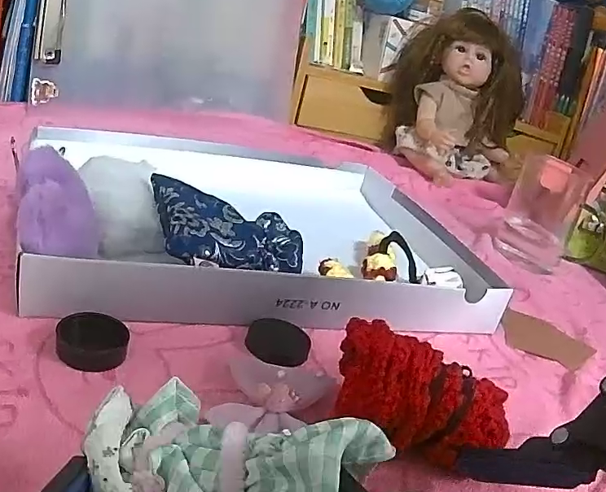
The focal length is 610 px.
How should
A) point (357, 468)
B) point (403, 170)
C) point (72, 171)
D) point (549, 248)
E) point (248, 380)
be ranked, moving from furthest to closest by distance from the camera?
1. point (403, 170)
2. point (549, 248)
3. point (72, 171)
4. point (248, 380)
5. point (357, 468)

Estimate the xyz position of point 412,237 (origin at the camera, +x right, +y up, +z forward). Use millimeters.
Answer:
(90, 9, 494)

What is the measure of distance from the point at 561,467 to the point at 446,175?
57.2 cm

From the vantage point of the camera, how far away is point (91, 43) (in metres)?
0.64

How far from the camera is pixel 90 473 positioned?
0.12 m

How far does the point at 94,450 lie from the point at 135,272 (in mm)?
157

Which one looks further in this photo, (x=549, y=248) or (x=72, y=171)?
(x=549, y=248)

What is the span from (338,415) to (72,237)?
0.495 feet

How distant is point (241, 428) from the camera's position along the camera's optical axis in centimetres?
13.7

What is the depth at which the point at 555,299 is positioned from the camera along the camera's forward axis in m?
0.50

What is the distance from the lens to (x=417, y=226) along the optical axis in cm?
48.9

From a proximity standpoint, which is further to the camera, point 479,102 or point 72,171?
point 479,102

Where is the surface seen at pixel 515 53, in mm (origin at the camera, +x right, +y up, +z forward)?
(303, 274, 789)

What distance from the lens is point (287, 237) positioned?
0.38 m

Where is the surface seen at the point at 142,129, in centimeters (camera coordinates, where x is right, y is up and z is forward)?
(-16.6, 12.5, 61.8)

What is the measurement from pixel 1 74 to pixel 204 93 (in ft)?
0.80

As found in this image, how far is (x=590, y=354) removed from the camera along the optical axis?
0.41 m

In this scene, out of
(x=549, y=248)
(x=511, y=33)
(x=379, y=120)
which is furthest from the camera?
(x=511, y=33)

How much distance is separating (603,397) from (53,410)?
21.9 cm

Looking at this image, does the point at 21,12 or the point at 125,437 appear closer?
the point at 125,437

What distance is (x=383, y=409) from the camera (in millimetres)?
239

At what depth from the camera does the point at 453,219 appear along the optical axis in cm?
62.1

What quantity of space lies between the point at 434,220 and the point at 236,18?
15.59 inches
